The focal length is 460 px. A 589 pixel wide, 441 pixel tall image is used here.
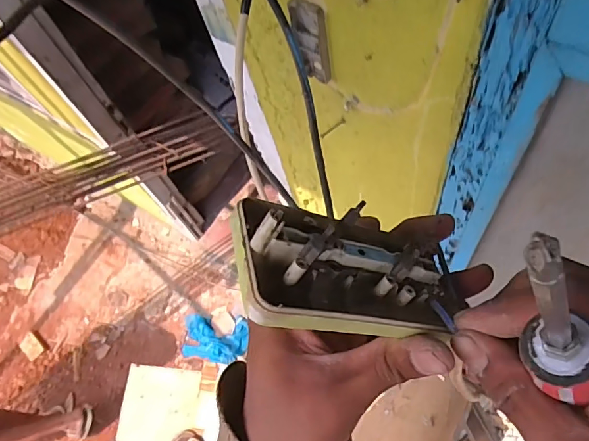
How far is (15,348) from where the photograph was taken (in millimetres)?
2401

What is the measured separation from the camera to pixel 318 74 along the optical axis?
0.676 meters

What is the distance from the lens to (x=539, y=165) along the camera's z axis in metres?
0.601

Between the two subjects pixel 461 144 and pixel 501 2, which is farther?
pixel 461 144

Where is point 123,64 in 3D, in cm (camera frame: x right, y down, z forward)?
(-65.1, -60.7, 193.8)

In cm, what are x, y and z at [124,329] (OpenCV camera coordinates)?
(-80.3, 53.2, 232.5)

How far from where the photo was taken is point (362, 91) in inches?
25.91

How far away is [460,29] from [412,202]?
15.64 inches

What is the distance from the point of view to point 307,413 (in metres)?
0.199

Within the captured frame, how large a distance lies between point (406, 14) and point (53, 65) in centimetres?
121.7

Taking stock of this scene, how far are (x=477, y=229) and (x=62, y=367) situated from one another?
220.5cm

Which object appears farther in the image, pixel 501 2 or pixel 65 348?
pixel 65 348

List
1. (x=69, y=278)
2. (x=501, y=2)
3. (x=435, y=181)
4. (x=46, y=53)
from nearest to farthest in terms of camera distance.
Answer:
(x=501, y=2)
(x=435, y=181)
(x=46, y=53)
(x=69, y=278)

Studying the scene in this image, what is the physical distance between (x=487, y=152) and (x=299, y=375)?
1.688 ft

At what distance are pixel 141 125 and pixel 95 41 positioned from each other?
1.307 feet

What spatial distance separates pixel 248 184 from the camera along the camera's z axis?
2485mm

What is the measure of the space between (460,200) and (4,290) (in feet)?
8.307

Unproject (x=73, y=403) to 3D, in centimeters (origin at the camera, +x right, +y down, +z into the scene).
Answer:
(-99.1, 84.3, 221.4)

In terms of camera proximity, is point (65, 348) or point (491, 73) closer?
point (491, 73)

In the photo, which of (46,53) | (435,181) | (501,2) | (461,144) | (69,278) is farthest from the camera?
(69,278)

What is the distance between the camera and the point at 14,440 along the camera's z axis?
6.196 feet

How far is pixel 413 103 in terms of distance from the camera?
0.618m

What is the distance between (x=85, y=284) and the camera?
248.0 centimetres
